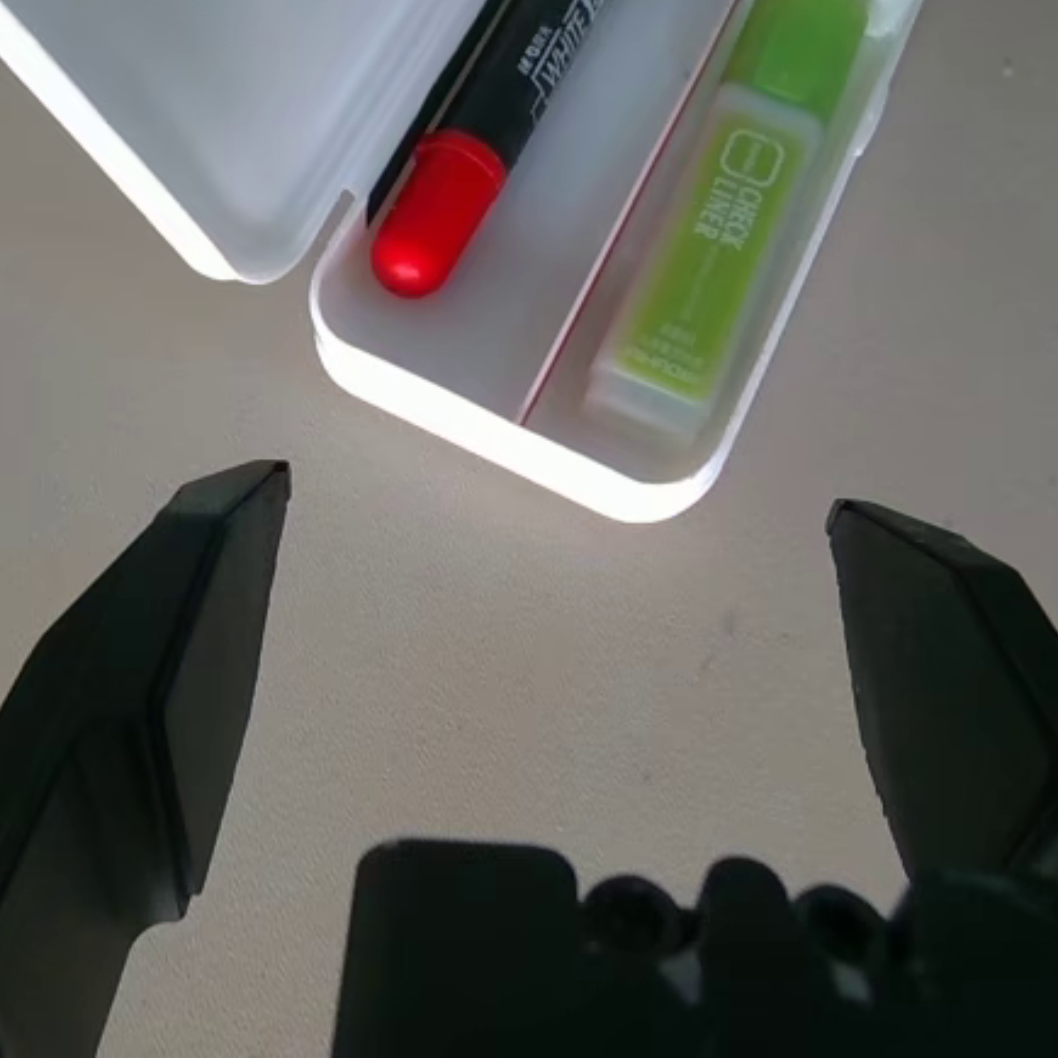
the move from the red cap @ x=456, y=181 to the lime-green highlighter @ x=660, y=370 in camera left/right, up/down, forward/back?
right 3.9 cm, down 3.8 cm, back 0.8 cm
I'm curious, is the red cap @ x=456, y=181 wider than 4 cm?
no
